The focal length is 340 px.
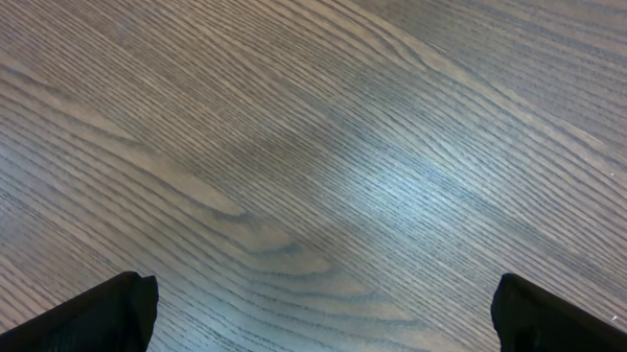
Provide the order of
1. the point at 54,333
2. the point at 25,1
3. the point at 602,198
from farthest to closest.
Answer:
1. the point at 25,1
2. the point at 602,198
3. the point at 54,333

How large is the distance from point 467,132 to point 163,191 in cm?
21.1

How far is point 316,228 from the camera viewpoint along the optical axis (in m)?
0.228

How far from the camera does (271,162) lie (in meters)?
0.231

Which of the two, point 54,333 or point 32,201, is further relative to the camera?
point 32,201

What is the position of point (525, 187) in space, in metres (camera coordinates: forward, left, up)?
(0.224, -0.140, -0.008)

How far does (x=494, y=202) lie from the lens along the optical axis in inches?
8.83

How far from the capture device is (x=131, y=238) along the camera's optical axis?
0.233 m

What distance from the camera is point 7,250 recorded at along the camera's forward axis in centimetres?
23.6

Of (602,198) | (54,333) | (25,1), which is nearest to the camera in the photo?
(54,333)

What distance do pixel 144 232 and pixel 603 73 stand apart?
12.94 inches

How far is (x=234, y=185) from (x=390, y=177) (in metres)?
0.105

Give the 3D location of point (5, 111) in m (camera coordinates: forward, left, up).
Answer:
(0.241, 0.222, 0.047)

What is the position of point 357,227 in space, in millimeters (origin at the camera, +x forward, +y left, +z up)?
(227, -30, -34)

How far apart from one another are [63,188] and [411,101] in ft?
0.820

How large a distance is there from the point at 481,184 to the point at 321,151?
0.108 metres

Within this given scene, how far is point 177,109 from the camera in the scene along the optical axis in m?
0.236

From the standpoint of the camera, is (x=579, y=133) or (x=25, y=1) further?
(x=25, y=1)

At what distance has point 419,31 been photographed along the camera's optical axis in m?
0.232

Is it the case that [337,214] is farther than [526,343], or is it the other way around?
[337,214]

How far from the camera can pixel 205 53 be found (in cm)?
23.6

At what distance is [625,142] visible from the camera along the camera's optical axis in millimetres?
223

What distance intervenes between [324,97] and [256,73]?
0.050 metres
